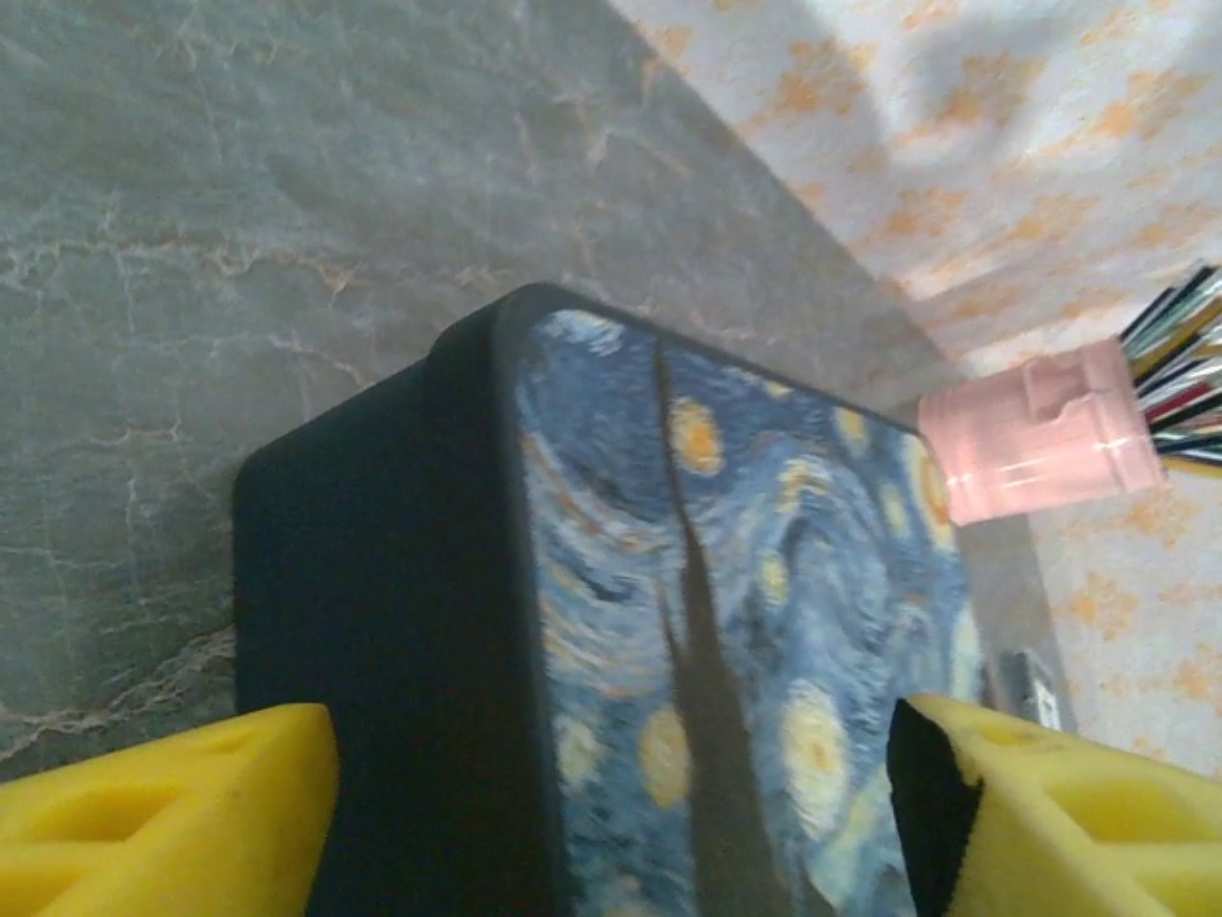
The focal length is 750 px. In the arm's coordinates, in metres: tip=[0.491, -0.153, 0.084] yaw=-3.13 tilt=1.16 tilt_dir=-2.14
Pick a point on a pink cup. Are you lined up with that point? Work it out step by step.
Pink cup: pixel (1045, 434)
Where the gripper would land if lowered vertically: (611, 738)
Error right in the image ≈ 0.383 m
Error up in the image ≈ 0.183 m
Image right, in the arm's axes = (cos(yaw), sin(yaw)) = (cos(-3.13), sin(-3.13)) = (-1.000, -0.012)
Image up, in the arm's axes = (-sin(yaw), cos(yaw)) = (0.012, -1.000)
Move = error right × image right + error up × image up = 0.383 × (-1.000, -0.012) + 0.183 × (0.012, -1.000) = (-0.381, -0.188) m
New position = tip + move = (0.491, -0.153) + (-0.381, -0.188) = (0.110, -0.341) m
Length of the move = √((-0.381)² + (-0.188)²) = 0.425 m
Lined up (within 0.02 m)? 0.425 ≥ 0.02, so no
